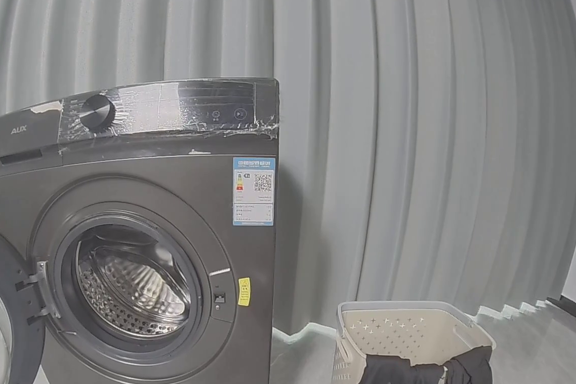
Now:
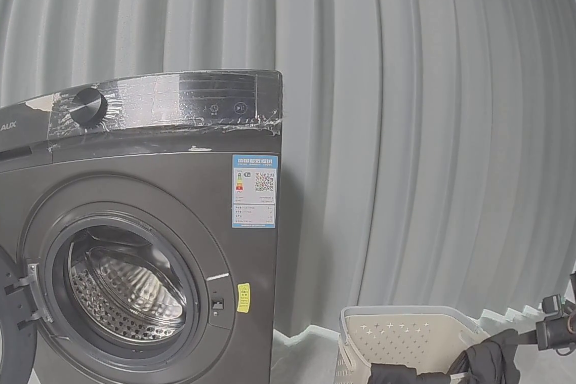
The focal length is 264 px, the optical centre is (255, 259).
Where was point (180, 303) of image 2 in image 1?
[183, 301]
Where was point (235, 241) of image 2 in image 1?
[235, 238]
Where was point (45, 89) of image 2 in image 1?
[49, 94]
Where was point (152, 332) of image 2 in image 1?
[155, 329]
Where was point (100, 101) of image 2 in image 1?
[108, 107]
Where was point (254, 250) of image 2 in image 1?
[253, 247]
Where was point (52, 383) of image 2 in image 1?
[58, 378]
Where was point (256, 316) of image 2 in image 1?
[256, 310]
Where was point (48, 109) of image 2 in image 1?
[58, 114]
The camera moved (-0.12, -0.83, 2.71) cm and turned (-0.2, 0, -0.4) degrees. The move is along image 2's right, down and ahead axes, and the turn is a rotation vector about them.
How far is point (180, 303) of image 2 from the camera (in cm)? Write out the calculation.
In image 1: (183, 301)
Lens distortion: small
Without the rotation = (183, 301) rotated by (0.2, 0, 0.4) degrees = (183, 300)
Shift in x = 183 - 180 = 3 px, too small to triangulate
Depth by eye ~ 50.4 cm
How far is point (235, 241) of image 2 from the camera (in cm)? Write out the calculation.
In image 1: (235, 238)
Lens distortion: small
Without the rotation = (235, 238) rotated by (0.2, 0, 0.4) degrees = (235, 237)
Shift in y = 237 - 241 = -4 px, too small to triangulate
Depth by eye ~ 41.4 cm
